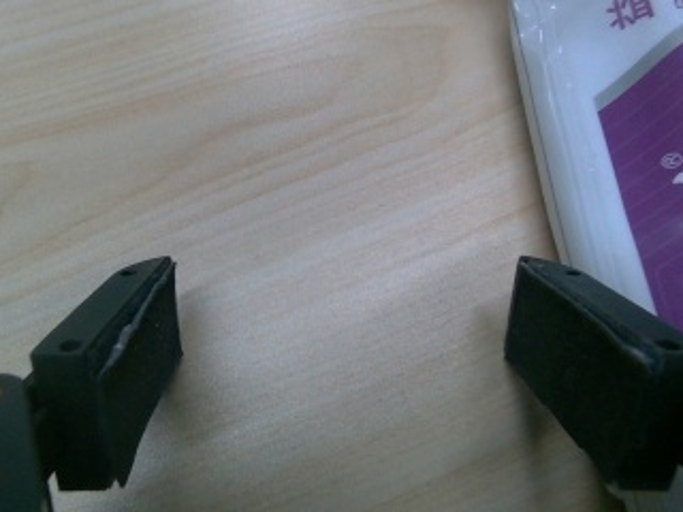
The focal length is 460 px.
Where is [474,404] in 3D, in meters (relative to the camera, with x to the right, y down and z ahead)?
(0.029, 0.033, 0.105)

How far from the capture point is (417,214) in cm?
12.0

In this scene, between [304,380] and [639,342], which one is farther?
[304,380]

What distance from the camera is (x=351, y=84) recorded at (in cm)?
13.3

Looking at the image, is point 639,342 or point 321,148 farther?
point 321,148

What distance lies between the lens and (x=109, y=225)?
0.110m

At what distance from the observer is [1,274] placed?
0.338 feet

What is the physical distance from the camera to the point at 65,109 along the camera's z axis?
12.1cm

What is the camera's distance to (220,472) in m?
0.094

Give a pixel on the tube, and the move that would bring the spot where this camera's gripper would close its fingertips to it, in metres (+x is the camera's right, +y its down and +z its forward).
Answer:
[658,161], offset (0.081, -0.031, 0.012)

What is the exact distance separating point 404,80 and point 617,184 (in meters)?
0.062

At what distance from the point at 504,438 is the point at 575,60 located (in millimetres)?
105

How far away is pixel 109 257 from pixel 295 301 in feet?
0.153

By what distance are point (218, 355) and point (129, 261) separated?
0.106 ft

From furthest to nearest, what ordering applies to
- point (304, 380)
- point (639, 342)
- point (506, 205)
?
point (506, 205)
point (304, 380)
point (639, 342)

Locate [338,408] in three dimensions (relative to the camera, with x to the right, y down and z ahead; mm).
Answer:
(-1, 33, 101)

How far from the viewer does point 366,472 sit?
9.7 centimetres

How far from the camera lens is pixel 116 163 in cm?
11.7
